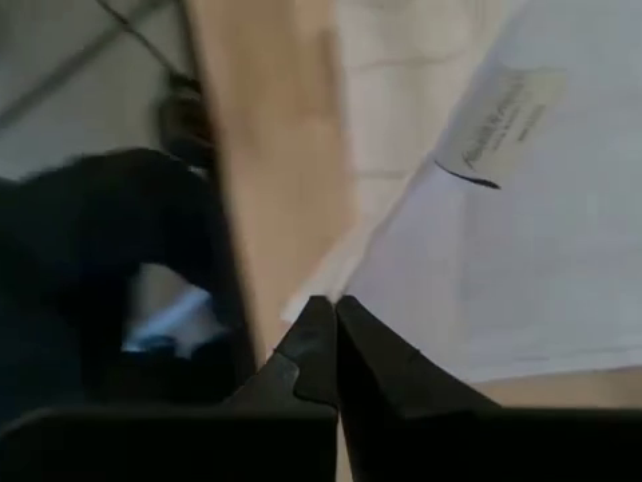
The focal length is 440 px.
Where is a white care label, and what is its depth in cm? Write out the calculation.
Location: (510, 99)
Edge pixels: (461, 175), (530, 70)
Apparent size = √((530 - 461)² + (175 - 70)²) = 126 px
Real size ≈ 7.3 cm
Distance from the camera = focal length × real size / apparent size = 440 × 7.3 / 126 = 25.5 cm
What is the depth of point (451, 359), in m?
0.241
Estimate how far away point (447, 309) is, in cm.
24.7
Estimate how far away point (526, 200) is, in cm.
24.2
